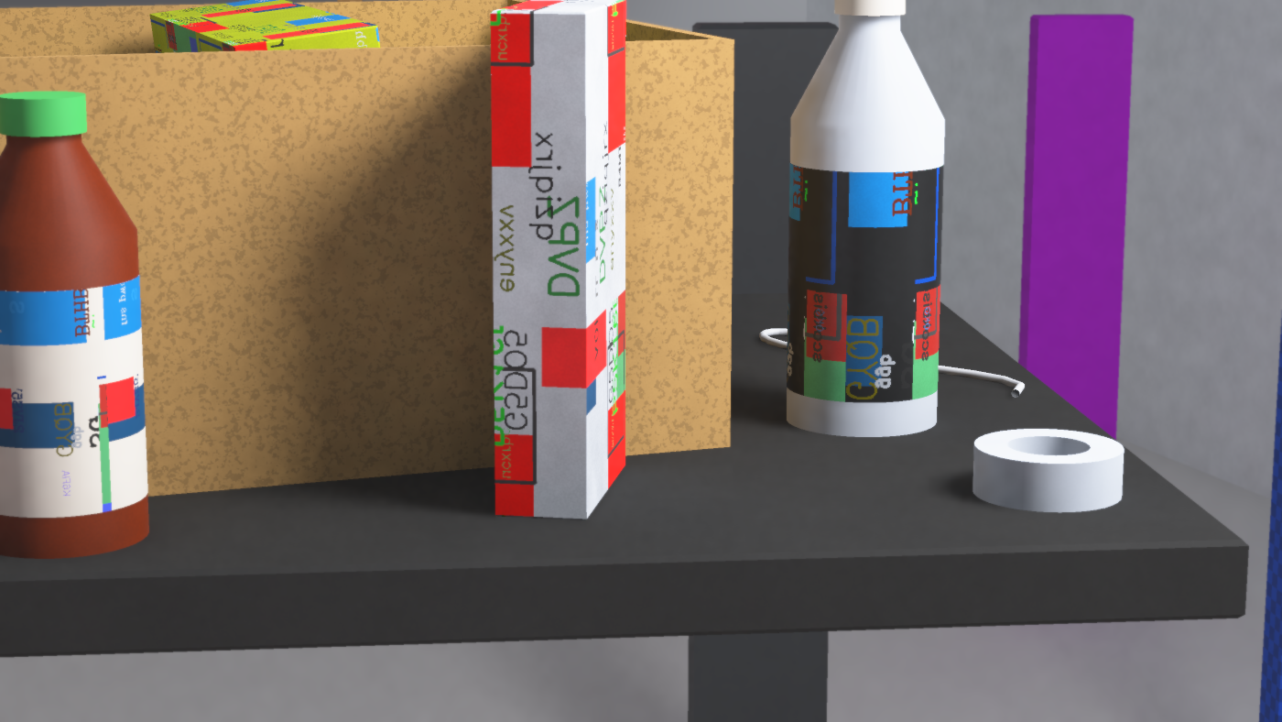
viewer distance to the box located at (559, 254) = 0.90 meters.
the box located at (559, 254) → the point at (43, 49) length = 0.41 meters.
the bottle located at (67, 342) depth = 0.86 meters.
true distance the bottle located at (67, 342) to the point at (819, 300) = 0.34 meters.
